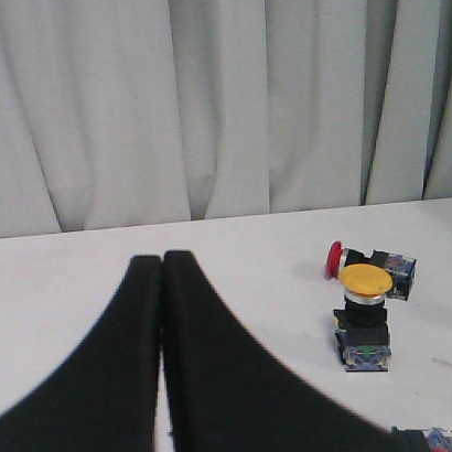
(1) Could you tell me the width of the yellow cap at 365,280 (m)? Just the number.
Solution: 0.037
